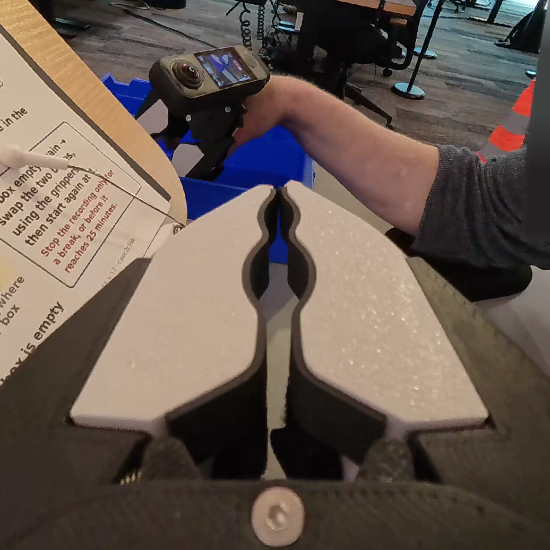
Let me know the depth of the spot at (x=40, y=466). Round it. About 6 centimeters.
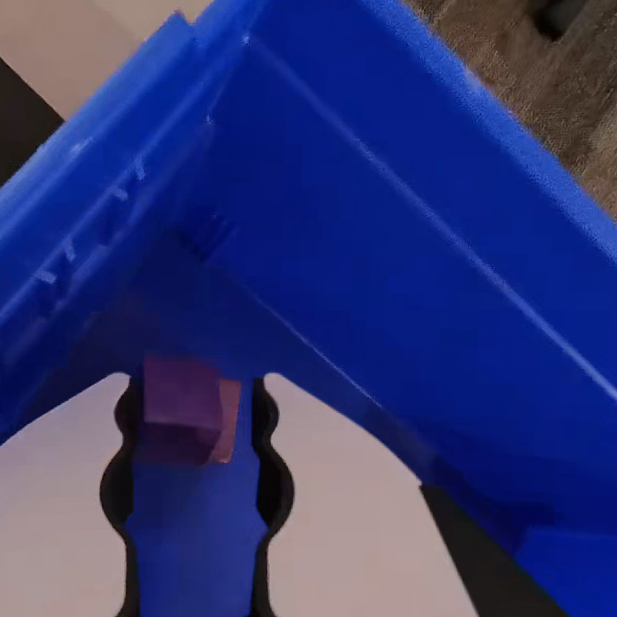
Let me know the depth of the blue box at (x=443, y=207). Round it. About 15 centimeters.
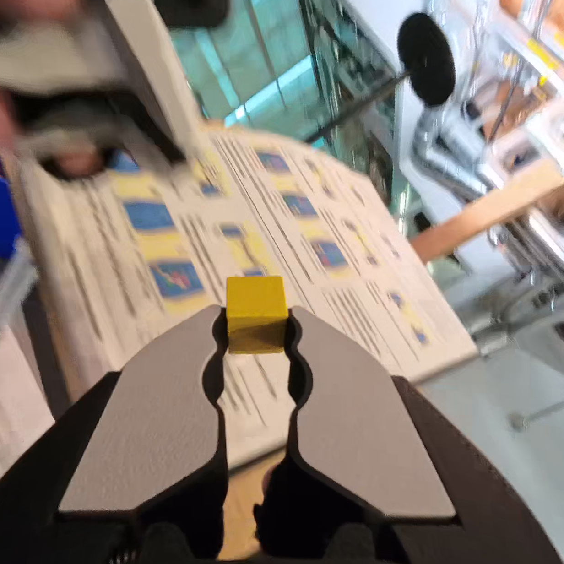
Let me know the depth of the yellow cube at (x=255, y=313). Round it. About 12 centimeters.
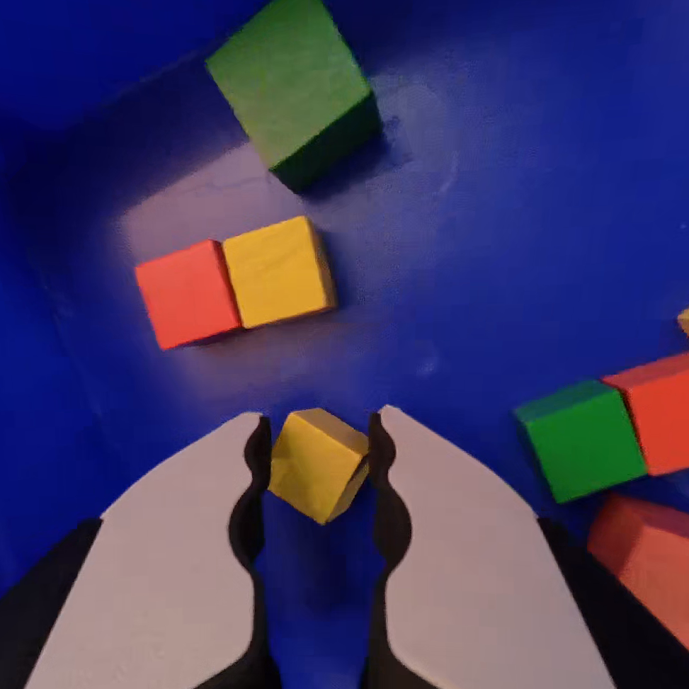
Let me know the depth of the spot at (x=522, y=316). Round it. About 15 centimeters.
